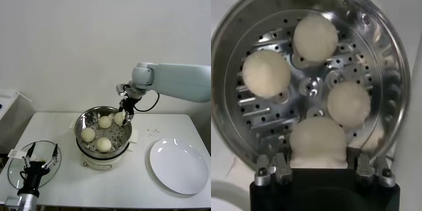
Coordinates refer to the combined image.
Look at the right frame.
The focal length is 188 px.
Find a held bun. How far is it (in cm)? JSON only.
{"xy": [317, 141], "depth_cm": 23.1}
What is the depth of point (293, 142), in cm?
23.7
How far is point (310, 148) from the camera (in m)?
0.23
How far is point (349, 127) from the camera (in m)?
0.32
